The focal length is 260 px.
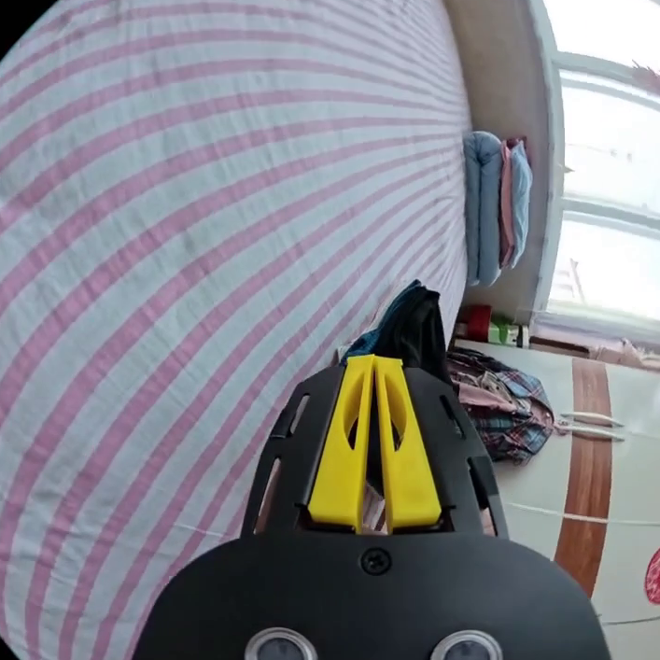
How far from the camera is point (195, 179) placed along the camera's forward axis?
17.2 cm

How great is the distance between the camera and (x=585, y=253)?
1.26m

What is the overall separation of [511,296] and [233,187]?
72.25 inches

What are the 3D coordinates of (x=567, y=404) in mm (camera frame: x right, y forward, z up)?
(1302, 1026, -386)

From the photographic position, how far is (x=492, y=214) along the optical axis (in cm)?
84.7

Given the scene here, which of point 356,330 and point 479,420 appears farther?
point 479,420

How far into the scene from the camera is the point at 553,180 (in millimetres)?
933

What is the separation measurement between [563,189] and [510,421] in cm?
139.9

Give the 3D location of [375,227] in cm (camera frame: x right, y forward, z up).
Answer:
(6.5, 37.8, 15.6)

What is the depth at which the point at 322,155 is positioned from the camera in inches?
10.57

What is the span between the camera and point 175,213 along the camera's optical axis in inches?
6.54

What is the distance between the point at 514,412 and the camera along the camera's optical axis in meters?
0.97

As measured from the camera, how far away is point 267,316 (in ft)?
0.81

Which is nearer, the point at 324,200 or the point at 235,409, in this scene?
the point at 235,409

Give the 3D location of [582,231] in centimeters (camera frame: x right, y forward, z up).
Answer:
(166.8, 119.2, 74.4)

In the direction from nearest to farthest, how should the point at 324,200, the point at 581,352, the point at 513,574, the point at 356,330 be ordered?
the point at 513,574 < the point at 324,200 < the point at 356,330 < the point at 581,352

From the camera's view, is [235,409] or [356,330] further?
[356,330]

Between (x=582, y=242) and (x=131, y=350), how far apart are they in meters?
2.26

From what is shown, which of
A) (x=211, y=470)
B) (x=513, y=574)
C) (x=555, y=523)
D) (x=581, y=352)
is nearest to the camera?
(x=513, y=574)

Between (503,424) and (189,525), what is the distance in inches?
48.49

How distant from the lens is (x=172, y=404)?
0.18 meters

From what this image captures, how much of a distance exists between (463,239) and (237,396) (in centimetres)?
90.9

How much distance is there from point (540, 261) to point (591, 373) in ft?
2.58
